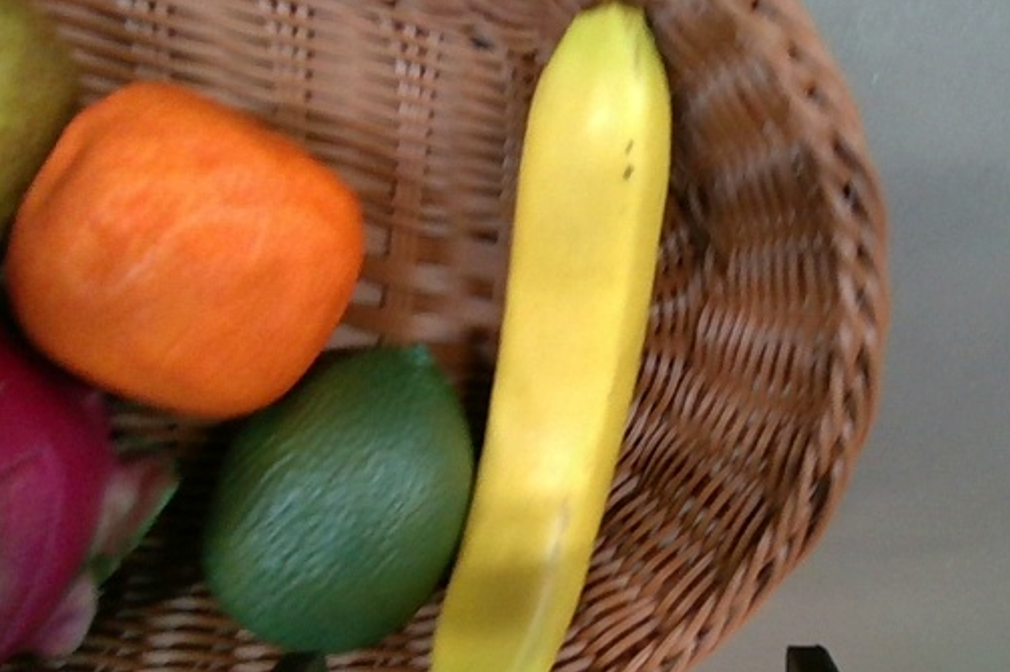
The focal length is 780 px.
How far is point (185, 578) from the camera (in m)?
0.228
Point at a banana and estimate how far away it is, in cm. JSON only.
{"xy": [597, 135], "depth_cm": 17.9}
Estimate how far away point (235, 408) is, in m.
0.180
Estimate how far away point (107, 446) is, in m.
0.185
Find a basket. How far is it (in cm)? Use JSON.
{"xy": [384, 25], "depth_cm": 20.4}
